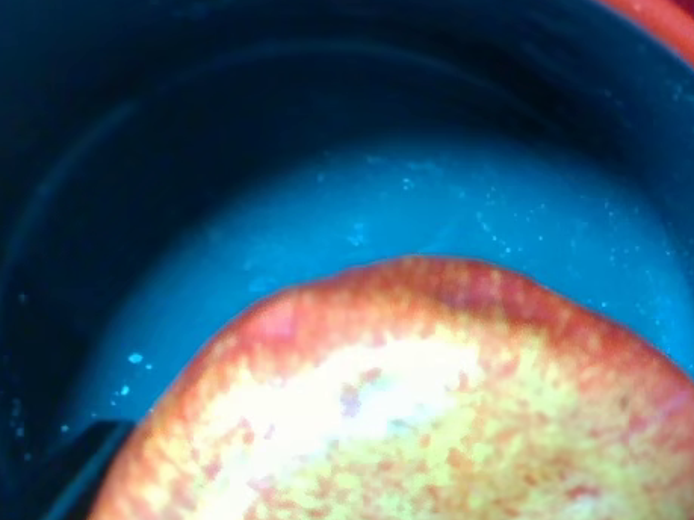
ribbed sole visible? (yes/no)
No
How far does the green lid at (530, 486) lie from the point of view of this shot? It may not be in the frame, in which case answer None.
None
i need the depth for the apple at (448, 445)
It may not be in the frame, in which case answer None.
7.7 cm
